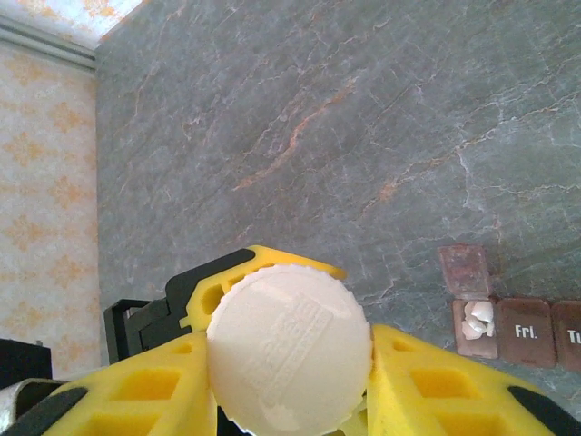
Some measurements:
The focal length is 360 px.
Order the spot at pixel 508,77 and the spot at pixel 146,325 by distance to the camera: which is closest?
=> the spot at pixel 146,325
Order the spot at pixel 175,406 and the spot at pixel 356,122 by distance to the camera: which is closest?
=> the spot at pixel 175,406
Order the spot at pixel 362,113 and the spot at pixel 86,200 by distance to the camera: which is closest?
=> the spot at pixel 362,113
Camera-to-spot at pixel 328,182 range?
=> about 32.8cm
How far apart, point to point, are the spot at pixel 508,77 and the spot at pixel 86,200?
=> about 69.3cm
